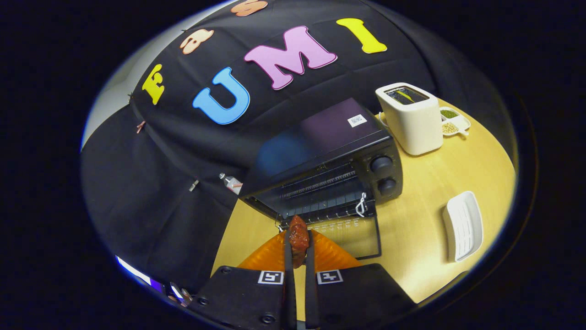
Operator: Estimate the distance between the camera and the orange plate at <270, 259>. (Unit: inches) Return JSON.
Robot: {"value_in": 3.4}
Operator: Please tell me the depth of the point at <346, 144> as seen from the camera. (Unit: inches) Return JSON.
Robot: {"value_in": 8.8}
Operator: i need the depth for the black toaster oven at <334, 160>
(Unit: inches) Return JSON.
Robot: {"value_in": 8.6}
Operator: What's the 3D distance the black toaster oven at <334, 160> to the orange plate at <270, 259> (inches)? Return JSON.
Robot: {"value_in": 6.9}
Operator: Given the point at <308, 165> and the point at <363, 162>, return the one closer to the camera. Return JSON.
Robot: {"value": "point at <363, 162>"}
